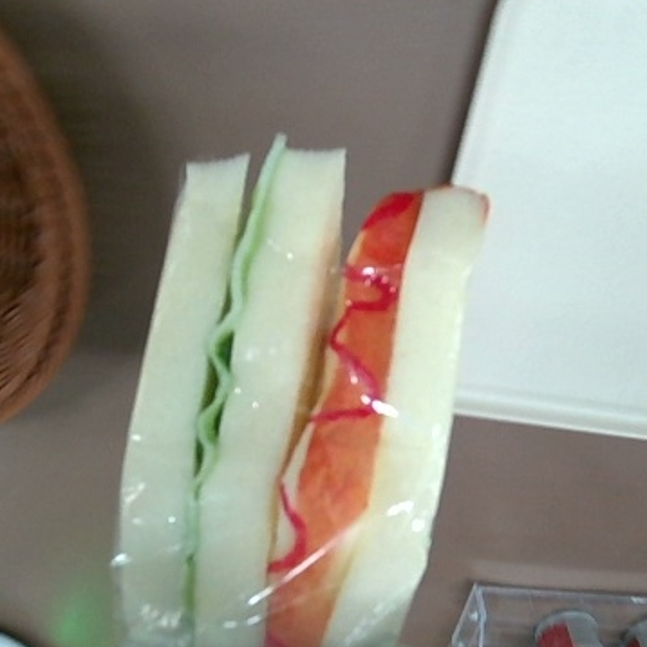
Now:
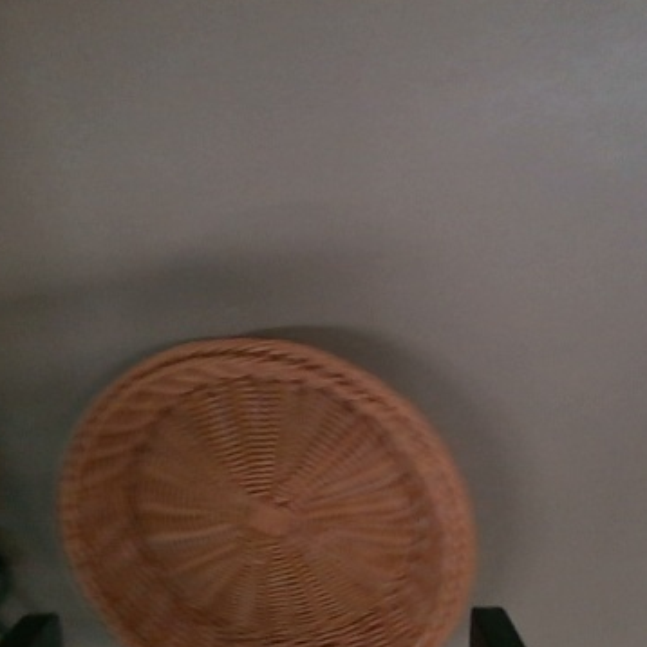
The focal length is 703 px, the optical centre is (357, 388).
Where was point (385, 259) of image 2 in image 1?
out of view
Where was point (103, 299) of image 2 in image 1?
out of view
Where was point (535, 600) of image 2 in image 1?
hidden
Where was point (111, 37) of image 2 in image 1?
out of view
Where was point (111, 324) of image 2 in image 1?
out of view
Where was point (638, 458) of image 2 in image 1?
hidden
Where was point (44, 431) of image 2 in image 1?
out of view
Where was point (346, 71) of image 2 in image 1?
out of view
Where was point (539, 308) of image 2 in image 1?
out of view
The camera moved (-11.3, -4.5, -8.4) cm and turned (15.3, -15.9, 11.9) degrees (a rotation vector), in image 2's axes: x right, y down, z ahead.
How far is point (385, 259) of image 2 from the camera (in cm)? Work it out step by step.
Match in image 1: out of view, so can't triangulate
Estimated depth ≈ 46.2 cm
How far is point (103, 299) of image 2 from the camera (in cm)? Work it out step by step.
Match in image 1: out of view, so can't triangulate
Estimated depth ≈ 49.4 cm
